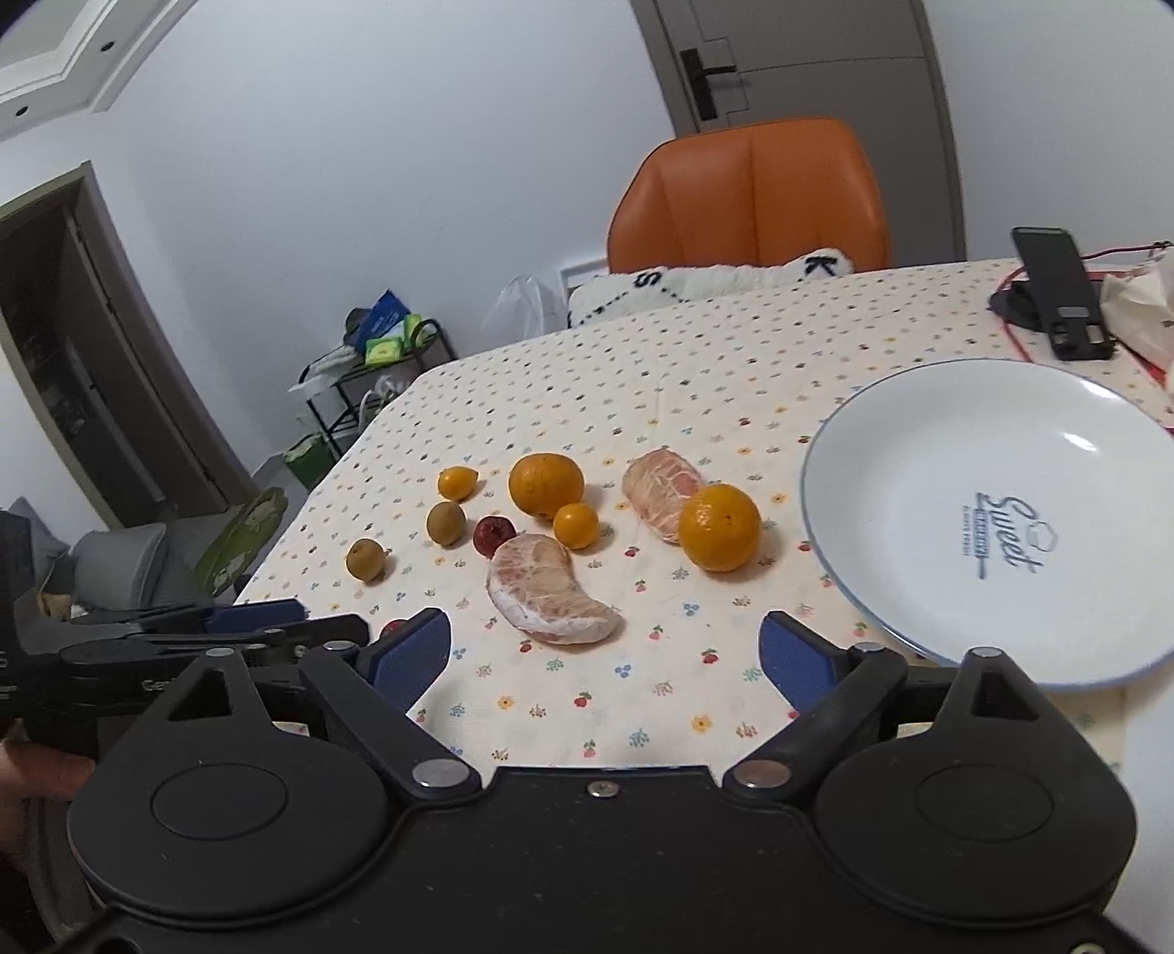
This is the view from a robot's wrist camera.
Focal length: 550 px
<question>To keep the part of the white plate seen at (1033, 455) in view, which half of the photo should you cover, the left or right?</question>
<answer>left</answer>
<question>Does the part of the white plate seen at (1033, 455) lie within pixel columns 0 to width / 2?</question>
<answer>no</answer>
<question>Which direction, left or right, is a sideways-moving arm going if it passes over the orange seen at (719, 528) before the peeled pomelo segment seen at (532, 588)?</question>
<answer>left</answer>
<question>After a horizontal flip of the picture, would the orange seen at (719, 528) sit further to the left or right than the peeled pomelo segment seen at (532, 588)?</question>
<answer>left</answer>
